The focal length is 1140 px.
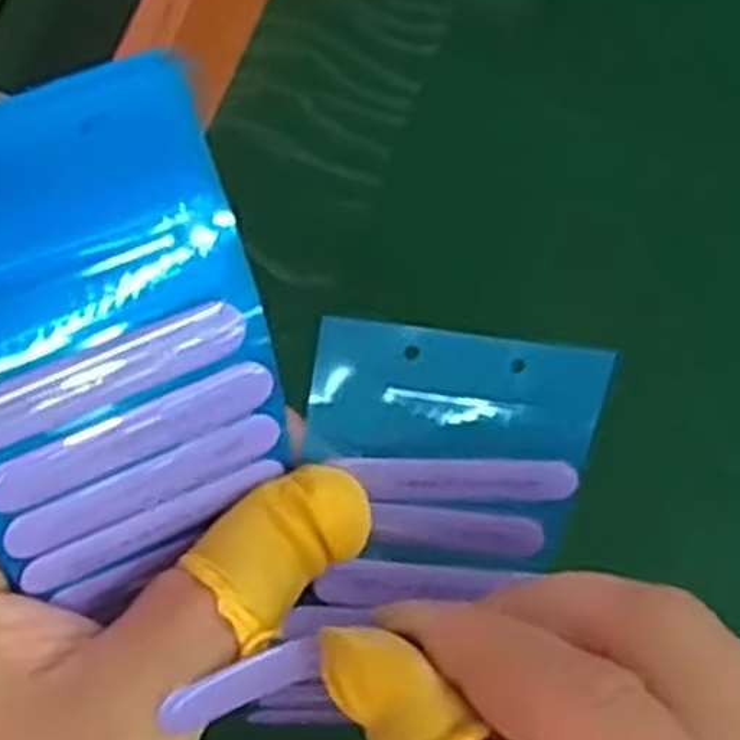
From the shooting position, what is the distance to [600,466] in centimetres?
71.0

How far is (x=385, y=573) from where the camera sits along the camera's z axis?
22.9 centimetres

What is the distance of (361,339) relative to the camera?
0.684 feet

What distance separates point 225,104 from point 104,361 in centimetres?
22.3

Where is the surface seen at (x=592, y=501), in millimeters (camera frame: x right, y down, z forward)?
(139, 83, 711)

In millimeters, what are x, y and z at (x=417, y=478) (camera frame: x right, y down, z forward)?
(9, 21, 223)

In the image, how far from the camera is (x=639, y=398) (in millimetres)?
699

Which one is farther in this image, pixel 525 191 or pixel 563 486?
pixel 525 191

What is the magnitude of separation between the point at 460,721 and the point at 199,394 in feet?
0.229

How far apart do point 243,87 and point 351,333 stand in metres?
0.208

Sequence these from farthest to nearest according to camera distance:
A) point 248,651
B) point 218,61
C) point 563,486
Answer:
1. point 218,61
2. point 563,486
3. point 248,651

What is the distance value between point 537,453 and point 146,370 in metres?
0.078

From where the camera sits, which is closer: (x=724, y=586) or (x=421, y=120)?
(x=724, y=586)

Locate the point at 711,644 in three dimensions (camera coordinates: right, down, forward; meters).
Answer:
(0.054, 0.044, 0.180)

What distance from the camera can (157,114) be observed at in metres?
0.182

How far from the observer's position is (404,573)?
0.752 feet

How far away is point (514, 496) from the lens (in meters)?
0.225

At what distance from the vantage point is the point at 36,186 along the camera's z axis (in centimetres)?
17.7

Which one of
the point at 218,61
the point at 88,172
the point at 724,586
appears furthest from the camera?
the point at 724,586

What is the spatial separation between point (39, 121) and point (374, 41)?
23.4 cm

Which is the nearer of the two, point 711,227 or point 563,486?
point 563,486

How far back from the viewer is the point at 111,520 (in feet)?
0.650

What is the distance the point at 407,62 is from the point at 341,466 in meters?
0.212
